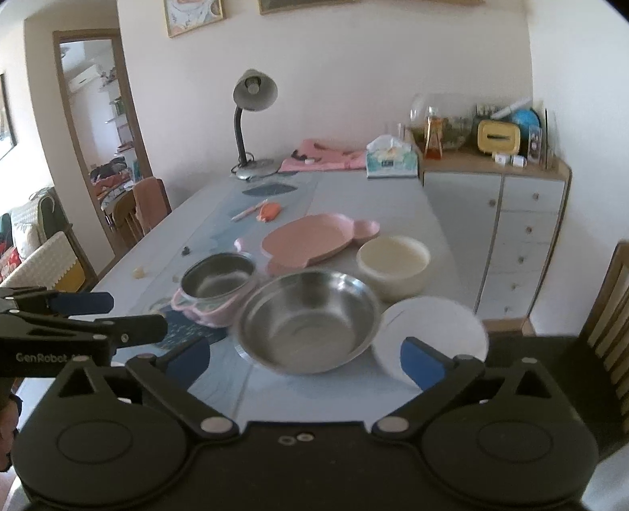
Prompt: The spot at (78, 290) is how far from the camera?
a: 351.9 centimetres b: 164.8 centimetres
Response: b

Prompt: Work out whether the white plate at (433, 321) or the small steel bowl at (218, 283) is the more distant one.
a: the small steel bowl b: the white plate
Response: a

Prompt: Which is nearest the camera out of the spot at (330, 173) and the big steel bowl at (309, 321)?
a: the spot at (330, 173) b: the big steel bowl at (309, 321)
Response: b

